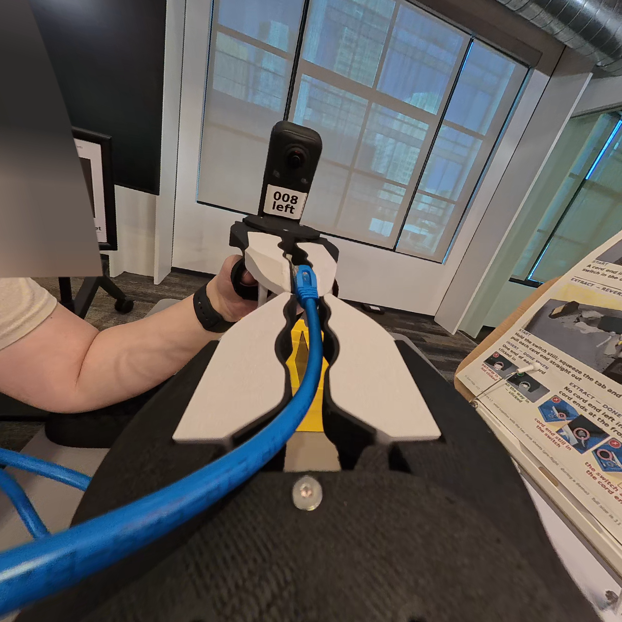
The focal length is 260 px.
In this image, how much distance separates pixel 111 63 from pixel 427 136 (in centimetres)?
277.6

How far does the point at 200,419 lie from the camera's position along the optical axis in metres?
0.068

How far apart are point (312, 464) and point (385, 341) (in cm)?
34.8

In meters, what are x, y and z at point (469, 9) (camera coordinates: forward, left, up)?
(2.254, -1.373, 2.601)

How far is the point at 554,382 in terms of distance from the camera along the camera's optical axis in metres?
0.311

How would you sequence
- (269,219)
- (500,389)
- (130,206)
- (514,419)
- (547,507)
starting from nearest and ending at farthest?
1. (269,219)
2. (514,419)
3. (500,389)
4. (547,507)
5. (130,206)

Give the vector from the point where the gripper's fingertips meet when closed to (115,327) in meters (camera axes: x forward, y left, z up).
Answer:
(0.216, 0.269, -0.030)

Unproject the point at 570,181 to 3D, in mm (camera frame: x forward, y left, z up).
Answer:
(3177, -3157, 1575)

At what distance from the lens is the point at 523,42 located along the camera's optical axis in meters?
2.431

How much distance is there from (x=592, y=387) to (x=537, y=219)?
347.4 centimetres

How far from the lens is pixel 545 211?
2.740m

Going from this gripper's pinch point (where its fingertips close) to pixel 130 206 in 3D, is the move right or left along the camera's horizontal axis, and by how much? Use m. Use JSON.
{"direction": "left", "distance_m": 1.576}

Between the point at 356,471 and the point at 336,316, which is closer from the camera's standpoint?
the point at 356,471

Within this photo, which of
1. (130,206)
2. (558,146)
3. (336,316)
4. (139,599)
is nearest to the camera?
(139,599)

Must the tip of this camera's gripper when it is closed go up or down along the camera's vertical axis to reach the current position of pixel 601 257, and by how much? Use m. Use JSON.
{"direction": "up", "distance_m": 0.062}

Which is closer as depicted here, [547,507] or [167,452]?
[167,452]

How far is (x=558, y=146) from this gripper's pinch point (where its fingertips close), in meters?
3.922

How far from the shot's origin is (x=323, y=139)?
259.4 centimetres

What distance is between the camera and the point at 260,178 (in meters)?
2.638

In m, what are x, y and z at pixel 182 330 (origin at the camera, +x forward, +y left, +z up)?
(0.341, 0.168, -0.025)

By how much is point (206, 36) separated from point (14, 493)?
308.8cm

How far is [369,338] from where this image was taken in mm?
97

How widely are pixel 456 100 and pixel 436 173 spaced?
0.656 metres

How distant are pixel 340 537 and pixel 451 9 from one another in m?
3.631

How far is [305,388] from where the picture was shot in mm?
79

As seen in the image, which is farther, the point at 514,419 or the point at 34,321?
the point at 514,419

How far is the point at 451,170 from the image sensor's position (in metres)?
2.921
